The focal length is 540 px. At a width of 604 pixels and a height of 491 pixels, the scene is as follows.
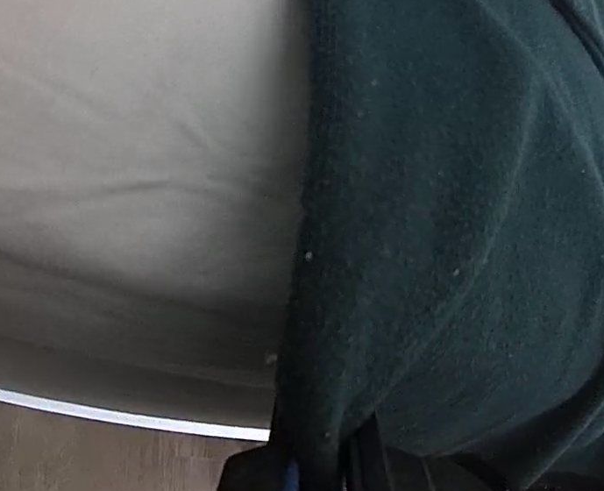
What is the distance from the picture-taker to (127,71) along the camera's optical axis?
0.358 ft

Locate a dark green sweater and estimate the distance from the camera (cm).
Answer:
(477,151), 15.8 cm

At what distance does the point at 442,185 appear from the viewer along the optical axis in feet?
0.473

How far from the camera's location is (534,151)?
189 mm

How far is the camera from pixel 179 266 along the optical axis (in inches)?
4.78

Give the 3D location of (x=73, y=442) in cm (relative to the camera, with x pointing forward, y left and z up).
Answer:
(60.8, 29.4, -24.8)

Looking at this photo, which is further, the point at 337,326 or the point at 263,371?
the point at 263,371

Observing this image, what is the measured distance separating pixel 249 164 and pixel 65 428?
61.2 centimetres

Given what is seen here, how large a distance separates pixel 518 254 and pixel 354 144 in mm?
89

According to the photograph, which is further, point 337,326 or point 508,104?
point 508,104

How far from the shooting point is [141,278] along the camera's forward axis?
0.386 ft

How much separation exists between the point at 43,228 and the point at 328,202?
0.060 m

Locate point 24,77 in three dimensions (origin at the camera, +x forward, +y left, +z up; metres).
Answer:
(0.094, 0.056, 0.034)

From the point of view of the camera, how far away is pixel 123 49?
10.8 cm

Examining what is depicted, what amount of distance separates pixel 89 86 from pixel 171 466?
68.5cm

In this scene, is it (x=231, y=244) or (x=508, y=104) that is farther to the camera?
(x=508, y=104)

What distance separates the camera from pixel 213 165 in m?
0.123

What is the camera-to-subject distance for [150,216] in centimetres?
11.5
